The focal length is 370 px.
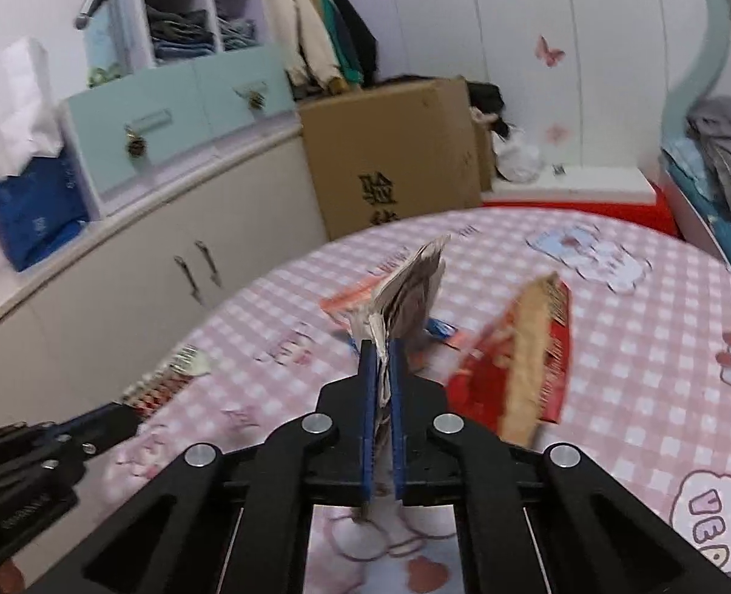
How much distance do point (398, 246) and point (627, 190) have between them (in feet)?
3.771

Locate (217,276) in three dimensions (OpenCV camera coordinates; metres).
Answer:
(-0.367, -0.043, 0.877)

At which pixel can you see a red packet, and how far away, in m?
(532,362), 0.164 m

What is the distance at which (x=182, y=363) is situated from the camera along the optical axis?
0.179 metres

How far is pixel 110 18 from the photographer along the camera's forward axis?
22.39 inches

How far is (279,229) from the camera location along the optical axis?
1049mm

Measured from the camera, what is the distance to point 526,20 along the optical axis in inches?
42.41

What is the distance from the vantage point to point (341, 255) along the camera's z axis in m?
0.424

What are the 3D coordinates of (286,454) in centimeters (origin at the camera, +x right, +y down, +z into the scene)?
(-1.7, 3.4, 7.3)

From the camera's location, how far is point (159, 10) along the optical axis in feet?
2.351

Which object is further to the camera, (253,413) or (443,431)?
(253,413)

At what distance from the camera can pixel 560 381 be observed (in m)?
0.161

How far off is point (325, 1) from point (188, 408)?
4.437 ft

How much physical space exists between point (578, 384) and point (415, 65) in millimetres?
1578

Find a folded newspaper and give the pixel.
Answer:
(411,301)

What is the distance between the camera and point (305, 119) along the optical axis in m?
1.011

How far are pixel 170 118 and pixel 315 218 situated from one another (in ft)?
1.856

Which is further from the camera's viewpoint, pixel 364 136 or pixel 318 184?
pixel 318 184

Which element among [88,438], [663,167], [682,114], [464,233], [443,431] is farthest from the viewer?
[663,167]
